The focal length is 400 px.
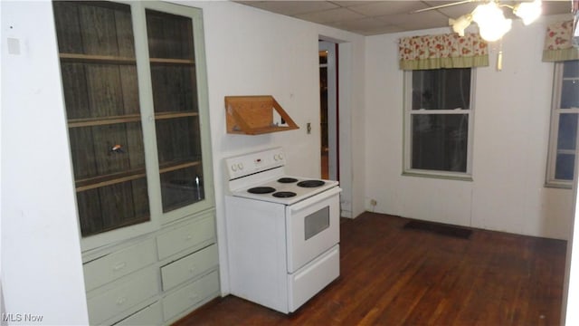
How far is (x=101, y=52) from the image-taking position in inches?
87.5

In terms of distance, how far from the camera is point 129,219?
7.88 feet

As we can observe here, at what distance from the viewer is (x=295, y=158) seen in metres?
3.85

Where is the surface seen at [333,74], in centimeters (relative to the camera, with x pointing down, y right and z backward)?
(-106, 53, -478)

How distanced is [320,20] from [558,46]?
2.22 meters

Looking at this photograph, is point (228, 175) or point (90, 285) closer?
point (90, 285)

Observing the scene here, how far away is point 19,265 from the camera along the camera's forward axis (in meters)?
1.67

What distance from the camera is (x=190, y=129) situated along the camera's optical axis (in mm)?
2836

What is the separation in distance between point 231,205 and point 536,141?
3.16m

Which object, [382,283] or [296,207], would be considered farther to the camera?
[382,283]

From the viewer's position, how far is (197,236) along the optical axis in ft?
9.30

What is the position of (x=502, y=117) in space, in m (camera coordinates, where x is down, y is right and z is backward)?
(-0.48, 2.23, -4.17)

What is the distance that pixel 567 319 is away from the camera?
735mm

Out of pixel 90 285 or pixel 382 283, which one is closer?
pixel 90 285

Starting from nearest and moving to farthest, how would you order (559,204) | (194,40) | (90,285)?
(90,285) < (194,40) < (559,204)

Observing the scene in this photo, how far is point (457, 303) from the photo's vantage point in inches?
115

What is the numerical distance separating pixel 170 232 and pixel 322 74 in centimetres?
512

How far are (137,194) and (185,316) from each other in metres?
0.97

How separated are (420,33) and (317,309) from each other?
3.26 m

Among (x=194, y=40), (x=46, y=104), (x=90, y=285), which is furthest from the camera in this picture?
(x=194, y=40)

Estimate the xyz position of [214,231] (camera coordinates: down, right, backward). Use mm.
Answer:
(509, -556, -2967)

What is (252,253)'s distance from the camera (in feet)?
9.56

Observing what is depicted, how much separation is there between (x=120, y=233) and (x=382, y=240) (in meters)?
2.80
